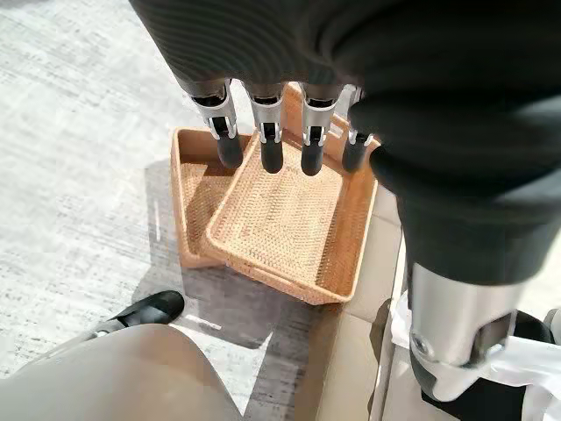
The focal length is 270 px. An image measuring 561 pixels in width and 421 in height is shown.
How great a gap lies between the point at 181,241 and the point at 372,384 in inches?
17.00

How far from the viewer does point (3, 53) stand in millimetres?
571

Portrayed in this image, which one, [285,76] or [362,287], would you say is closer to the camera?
[285,76]

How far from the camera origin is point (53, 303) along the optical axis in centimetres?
48.9

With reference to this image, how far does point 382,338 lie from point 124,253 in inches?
20.27

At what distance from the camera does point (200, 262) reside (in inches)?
22.90

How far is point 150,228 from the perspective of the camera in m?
0.584

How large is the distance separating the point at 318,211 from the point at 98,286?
46.1 centimetres

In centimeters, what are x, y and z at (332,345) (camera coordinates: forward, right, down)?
(46.8, 8.2, 20.8)

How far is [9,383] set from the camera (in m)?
0.145

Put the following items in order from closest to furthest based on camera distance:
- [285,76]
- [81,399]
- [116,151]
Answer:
[285,76] < [81,399] < [116,151]

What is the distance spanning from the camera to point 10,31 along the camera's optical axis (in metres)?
0.590

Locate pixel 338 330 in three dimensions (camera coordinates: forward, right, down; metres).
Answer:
(0.474, 0.094, 0.185)

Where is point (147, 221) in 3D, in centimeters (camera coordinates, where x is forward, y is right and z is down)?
(58.6, -29.4, -0.6)

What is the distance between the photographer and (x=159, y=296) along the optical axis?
53.0 cm

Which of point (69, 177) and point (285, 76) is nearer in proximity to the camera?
point (285, 76)

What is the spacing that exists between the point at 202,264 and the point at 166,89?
458 mm

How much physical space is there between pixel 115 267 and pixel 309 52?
59.7 centimetres

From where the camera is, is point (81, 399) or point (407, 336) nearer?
point (81, 399)

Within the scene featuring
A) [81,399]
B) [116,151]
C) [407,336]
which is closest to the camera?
[81,399]

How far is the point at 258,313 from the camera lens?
61.7cm

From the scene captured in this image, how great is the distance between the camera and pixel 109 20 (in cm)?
69.2

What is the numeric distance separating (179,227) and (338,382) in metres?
0.419
